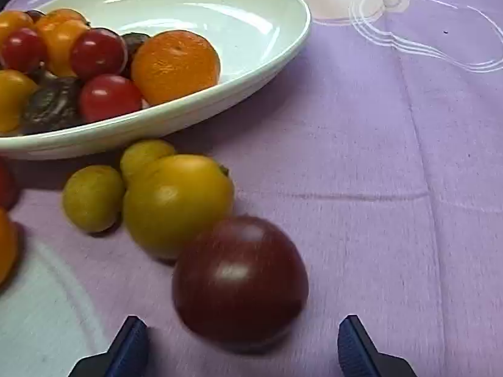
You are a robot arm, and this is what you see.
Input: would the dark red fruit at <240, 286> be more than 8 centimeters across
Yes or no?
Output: no
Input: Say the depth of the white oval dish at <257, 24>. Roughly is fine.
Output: 24 centimeters
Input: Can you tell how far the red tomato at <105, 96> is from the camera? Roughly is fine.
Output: 16 centimeters
